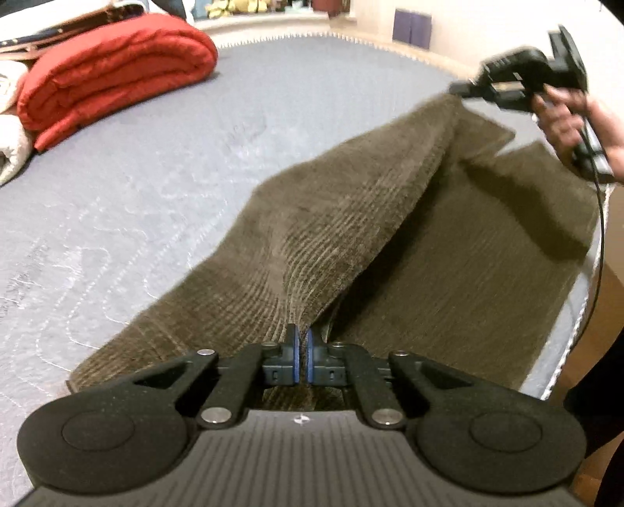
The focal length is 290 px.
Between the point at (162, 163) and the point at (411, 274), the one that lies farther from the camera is the point at (162, 163).
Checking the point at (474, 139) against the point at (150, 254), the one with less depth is the point at (150, 254).
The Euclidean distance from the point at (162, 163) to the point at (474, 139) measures 57cm.
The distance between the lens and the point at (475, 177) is 39cm.
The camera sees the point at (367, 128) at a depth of 49cm.
